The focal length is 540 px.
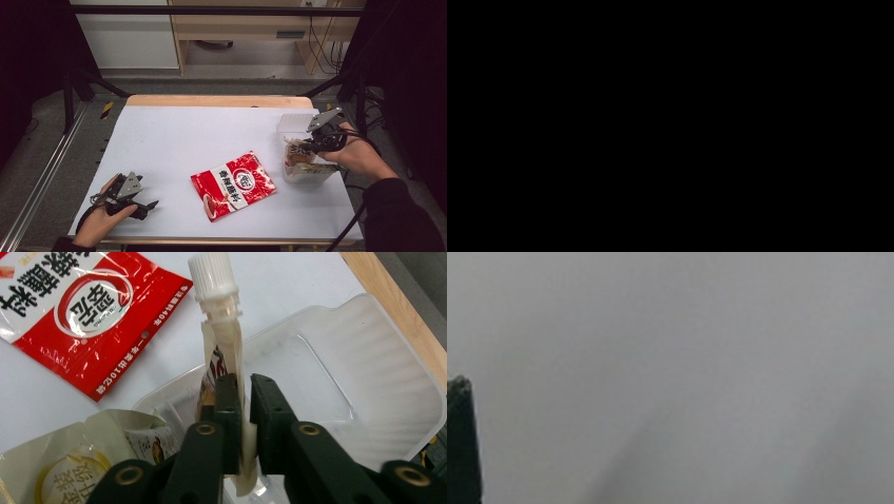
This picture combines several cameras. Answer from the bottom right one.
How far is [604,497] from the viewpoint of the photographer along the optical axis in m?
0.128

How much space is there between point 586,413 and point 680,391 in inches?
0.99

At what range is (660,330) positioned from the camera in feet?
0.477

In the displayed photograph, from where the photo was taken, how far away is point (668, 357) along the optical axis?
0.142 m

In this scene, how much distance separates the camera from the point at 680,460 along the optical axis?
129 millimetres

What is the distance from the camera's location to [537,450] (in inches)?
5.38

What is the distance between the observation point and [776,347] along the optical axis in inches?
5.39

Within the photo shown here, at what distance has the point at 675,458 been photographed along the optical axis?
12.9cm

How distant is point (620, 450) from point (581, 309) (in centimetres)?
4.5

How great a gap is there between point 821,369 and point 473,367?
0.313ft

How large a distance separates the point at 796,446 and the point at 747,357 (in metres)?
0.026

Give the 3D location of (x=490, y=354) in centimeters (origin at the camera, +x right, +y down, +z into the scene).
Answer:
(-5.2, -0.7, 15.3)

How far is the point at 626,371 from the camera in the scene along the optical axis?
5.59 inches

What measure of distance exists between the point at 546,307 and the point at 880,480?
100 mm

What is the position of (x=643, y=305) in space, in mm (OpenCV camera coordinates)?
(-8, -20, 150)

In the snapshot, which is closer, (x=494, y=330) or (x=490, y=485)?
(x=490, y=485)

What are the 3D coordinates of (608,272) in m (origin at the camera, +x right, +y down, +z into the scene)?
(-0.018, -0.031, 0.157)

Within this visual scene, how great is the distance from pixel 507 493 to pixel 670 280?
7.2cm

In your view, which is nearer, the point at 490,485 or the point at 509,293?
the point at 490,485

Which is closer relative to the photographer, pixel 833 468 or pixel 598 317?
pixel 833 468

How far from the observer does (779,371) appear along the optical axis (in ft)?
0.439
